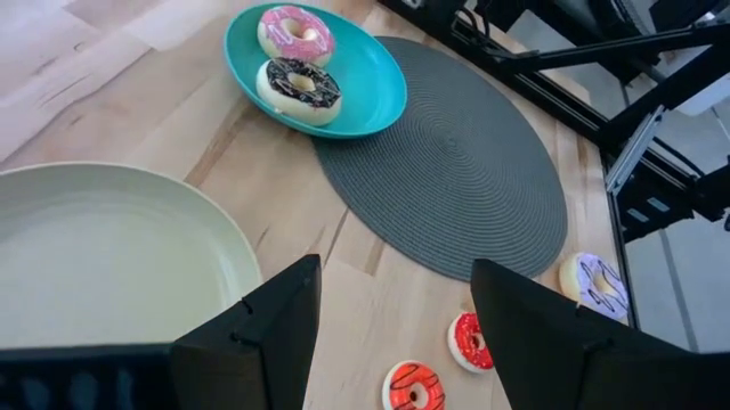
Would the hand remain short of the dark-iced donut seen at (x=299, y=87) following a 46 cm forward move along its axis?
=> no
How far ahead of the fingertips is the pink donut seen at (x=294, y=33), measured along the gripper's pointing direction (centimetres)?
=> 32.8 cm
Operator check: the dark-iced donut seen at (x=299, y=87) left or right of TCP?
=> left
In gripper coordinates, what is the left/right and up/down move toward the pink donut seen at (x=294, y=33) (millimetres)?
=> left by 88 mm; up by 97 mm
